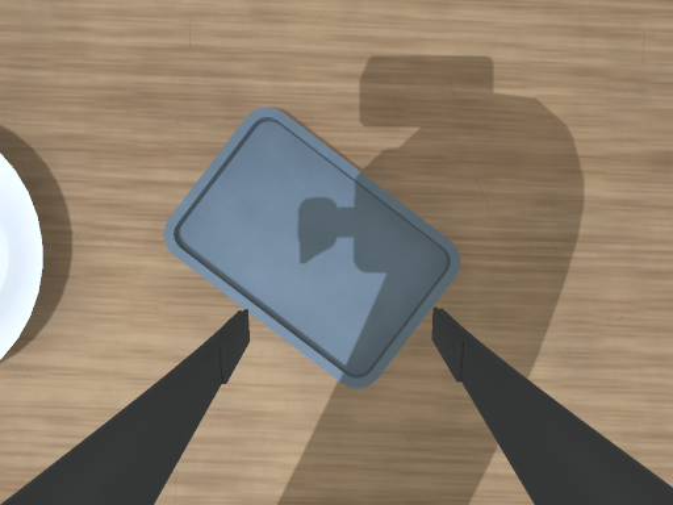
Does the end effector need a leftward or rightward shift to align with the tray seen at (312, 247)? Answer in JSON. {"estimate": "left"}
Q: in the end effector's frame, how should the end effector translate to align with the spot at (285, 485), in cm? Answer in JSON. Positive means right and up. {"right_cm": -3.5, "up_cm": -13.9}
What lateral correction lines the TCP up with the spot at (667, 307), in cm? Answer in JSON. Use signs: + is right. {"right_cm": 21.3}
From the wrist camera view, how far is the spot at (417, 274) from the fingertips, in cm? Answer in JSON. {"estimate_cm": 10.5}
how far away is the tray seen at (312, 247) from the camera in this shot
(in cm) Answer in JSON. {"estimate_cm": 23.1}
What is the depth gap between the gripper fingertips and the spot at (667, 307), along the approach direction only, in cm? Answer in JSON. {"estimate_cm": 9.3}
